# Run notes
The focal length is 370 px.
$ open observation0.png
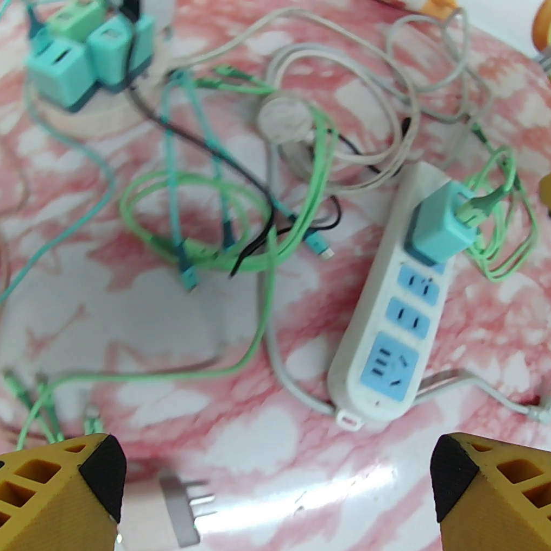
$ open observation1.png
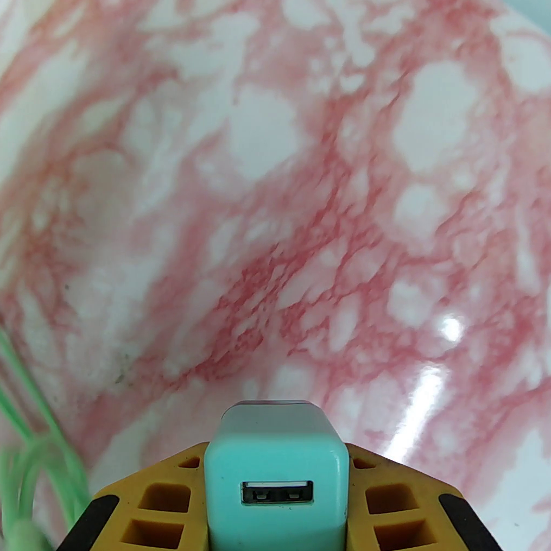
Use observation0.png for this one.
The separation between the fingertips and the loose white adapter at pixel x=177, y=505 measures 11.4 cm.
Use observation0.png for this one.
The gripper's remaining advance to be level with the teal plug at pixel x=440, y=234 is 11.8 cm.
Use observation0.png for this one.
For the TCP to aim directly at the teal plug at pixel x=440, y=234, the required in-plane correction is 10.4 cm right and 1.8 cm up.
